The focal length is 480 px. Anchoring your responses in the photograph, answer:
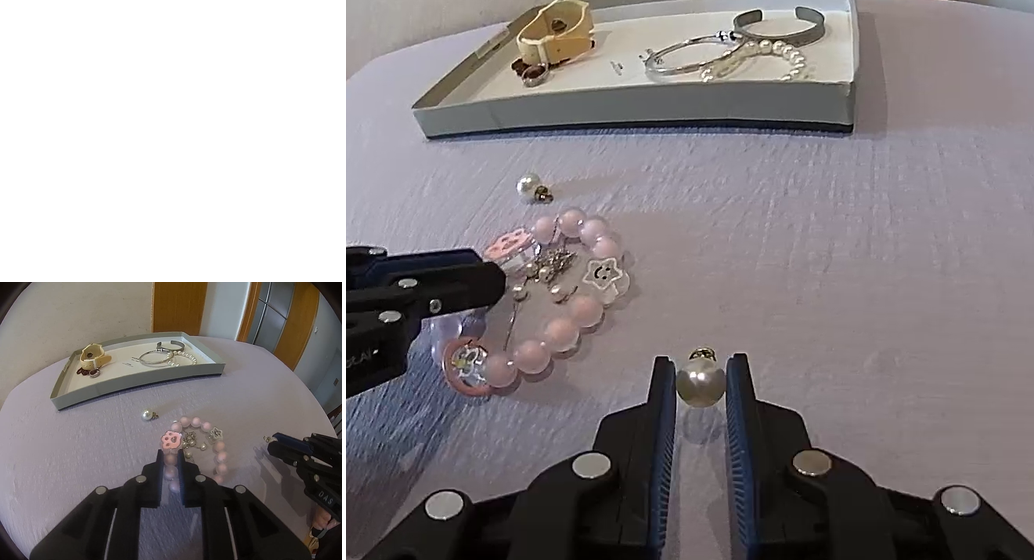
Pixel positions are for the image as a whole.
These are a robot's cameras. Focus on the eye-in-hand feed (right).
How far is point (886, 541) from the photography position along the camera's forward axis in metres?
0.057

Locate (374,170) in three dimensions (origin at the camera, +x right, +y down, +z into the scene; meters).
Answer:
(-0.242, -0.080, 0.306)

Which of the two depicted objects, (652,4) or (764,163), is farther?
(652,4)

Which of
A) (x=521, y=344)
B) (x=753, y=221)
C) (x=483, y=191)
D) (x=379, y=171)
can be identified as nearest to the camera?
(x=521, y=344)

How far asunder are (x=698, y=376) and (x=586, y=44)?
0.303 meters

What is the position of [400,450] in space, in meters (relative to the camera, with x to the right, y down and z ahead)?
(-0.112, 0.067, 0.155)

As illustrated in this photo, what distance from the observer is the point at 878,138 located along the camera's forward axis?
218 millimetres

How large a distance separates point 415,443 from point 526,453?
51 millimetres

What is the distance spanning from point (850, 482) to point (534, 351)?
4.94 inches

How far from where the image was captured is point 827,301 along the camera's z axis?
0.543 feet

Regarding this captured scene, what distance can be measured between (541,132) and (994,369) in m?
0.267

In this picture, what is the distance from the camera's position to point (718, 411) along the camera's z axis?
148 millimetres

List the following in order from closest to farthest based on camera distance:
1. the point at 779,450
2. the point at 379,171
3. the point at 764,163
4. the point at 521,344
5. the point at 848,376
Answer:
the point at 779,450
the point at 848,376
the point at 521,344
the point at 764,163
the point at 379,171

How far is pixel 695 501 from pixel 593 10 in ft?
1.357

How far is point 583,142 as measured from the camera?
261 mm

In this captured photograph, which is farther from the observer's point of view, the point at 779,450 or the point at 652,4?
the point at 652,4

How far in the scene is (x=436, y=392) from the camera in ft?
0.557

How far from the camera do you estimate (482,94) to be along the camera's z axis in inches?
13.35

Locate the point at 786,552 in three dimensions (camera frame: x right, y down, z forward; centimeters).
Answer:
(1.4, 4.1, 6.3)

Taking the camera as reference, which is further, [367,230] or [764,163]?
[367,230]

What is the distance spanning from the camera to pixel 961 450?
122 millimetres

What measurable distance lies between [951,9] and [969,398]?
13.64 inches

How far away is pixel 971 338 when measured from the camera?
14.3 cm
